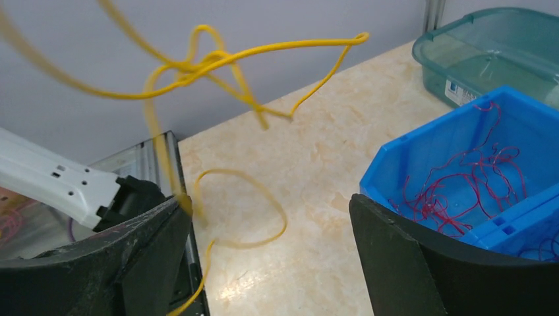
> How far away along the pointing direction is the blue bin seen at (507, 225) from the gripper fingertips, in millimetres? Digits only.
47
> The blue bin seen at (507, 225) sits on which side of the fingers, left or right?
right
